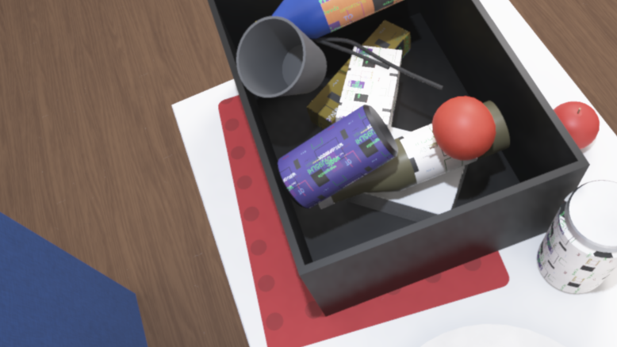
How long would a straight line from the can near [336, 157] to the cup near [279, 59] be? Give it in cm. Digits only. 19.4
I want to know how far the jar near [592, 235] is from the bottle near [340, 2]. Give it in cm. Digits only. 38.2
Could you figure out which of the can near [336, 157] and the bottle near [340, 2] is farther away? bottle
